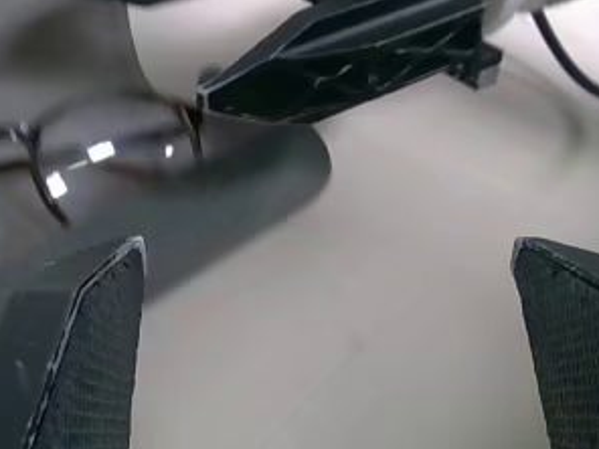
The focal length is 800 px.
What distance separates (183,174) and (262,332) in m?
0.049

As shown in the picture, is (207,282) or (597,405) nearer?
(597,405)

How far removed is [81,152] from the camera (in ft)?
0.792

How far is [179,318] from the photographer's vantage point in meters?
0.222

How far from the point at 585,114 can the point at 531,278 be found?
0.256 m

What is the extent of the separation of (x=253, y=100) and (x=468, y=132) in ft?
0.461

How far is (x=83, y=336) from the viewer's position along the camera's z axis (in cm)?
7.7

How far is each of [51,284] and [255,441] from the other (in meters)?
0.127

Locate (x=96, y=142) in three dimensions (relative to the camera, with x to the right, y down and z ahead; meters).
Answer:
(-0.063, -0.026, 0.246)

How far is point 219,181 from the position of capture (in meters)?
0.219

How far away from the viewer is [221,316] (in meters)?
0.225

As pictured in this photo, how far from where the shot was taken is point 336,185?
276mm

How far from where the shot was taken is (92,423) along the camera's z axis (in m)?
0.075

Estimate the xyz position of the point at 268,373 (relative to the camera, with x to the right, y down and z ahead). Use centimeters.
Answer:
(-0.8, 4.0, 21.5)

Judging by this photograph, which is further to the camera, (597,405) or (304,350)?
(304,350)

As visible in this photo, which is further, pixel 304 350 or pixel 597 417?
pixel 304 350

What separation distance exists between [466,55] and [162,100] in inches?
4.05

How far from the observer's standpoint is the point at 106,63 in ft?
0.895

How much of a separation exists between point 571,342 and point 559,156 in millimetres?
237

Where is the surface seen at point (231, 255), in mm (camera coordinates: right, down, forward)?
(-21, 9, 242)

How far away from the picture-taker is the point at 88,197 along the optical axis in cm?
23.2
